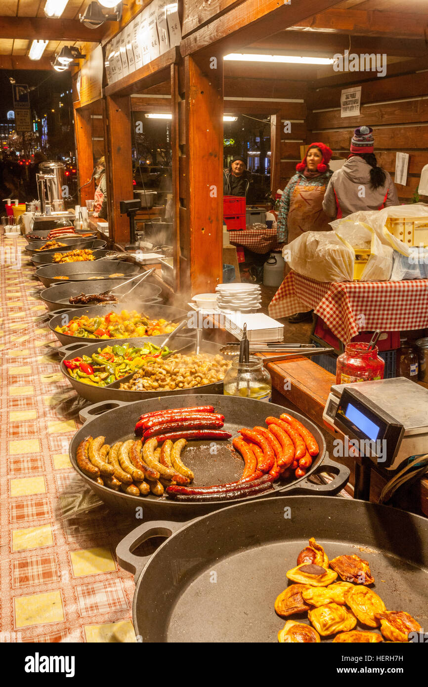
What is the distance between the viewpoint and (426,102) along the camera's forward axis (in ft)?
22.3

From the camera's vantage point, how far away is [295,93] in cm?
995

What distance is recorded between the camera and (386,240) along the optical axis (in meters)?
3.78

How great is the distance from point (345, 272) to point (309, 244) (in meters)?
0.43

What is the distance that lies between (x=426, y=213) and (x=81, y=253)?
137 inches

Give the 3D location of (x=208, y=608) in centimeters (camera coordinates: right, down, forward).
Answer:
(-1, 64, 123)

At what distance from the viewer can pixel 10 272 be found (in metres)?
5.93

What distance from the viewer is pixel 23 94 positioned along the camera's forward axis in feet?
47.4

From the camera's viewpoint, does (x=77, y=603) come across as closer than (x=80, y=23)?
Yes

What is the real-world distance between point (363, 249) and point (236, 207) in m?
5.90

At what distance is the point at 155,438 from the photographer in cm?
182

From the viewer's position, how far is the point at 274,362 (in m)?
2.63

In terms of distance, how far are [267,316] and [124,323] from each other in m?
0.91

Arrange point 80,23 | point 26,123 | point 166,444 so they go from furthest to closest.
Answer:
point 26,123 → point 80,23 → point 166,444

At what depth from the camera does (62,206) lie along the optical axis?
9.66 meters

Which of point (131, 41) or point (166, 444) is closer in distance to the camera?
point (166, 444)

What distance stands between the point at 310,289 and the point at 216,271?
102 cm

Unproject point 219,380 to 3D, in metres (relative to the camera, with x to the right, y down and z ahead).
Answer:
(0.02, 0.17, 2.27)

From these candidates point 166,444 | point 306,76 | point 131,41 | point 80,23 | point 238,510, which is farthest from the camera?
point 306,76

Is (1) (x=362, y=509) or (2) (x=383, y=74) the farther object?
(2) (x=383, y=74)

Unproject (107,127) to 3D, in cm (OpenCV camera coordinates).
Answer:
(-137, -277, 657)

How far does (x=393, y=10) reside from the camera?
18.5 ft

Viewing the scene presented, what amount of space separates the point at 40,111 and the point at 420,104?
14989 millimetres
